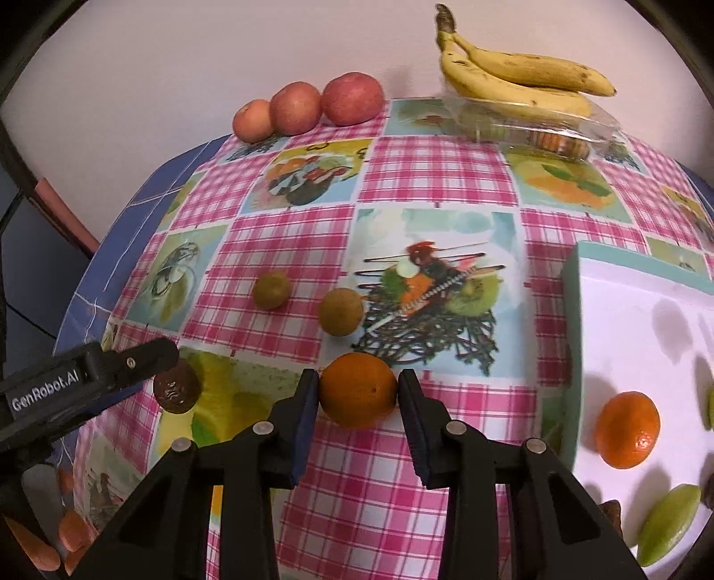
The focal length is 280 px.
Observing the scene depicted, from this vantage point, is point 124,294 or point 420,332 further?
point 124,294

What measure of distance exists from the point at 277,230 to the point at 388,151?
12.9cm

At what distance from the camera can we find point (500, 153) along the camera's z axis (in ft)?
0.66

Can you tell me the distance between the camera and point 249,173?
0.28 metres

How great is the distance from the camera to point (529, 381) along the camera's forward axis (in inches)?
4.64

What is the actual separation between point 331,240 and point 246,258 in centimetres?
7.3

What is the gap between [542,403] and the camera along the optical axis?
110 mm

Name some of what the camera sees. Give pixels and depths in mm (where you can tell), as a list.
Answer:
- brown fruit (176, 393): 138 mm
- clear plastic pack (545, 130)
- green fruit (667, 522)
- mandarin (627, 428)

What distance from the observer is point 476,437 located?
0.07 meters

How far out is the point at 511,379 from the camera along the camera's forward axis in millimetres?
121

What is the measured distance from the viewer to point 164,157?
1.513 ft

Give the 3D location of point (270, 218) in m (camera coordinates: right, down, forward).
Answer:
(-0.074, -0.077, 0.223)

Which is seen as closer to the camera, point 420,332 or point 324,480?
point 324,480

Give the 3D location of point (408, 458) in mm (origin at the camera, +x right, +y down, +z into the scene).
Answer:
(26, 74, 116)

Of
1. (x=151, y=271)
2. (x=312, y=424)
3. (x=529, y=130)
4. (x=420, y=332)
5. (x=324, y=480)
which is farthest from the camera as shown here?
(x=151, y=271)

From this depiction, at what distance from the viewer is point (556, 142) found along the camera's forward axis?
17.0 cm

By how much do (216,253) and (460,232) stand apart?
0.20 metres

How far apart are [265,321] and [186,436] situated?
0.10m
